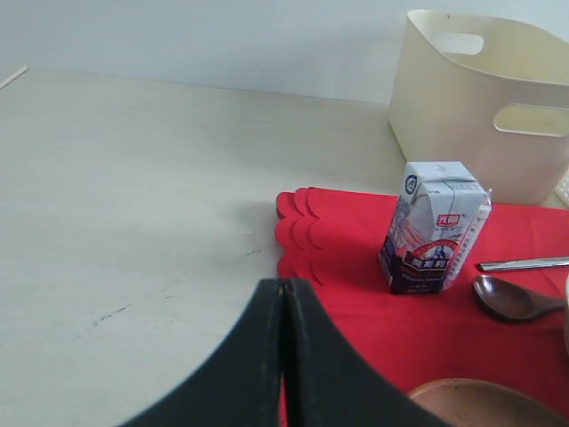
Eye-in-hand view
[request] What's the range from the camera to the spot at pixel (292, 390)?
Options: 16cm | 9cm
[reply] 9cm
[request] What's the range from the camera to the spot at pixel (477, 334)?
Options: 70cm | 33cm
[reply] 33cm
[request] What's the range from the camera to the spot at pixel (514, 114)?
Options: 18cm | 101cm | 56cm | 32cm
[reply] 56cm
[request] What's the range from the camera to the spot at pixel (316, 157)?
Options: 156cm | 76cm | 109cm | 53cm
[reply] 53cm
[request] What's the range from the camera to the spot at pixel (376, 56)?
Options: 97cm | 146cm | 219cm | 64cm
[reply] 64cm
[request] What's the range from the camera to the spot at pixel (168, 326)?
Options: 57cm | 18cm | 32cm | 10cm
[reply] 32cm
